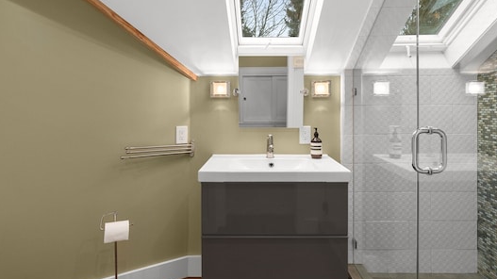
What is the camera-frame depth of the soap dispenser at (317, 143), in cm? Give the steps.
Opposite edges: (316, 127), (316, 158)
Real span parallel to the image plane ≈ 21.8 cm
Span in the image = 158 - 127 = 31 px
Focal length ≈ 320 px
Depth = focal length * real span / span in the image = 320 * 21.8 / 31 = 225.0 cm
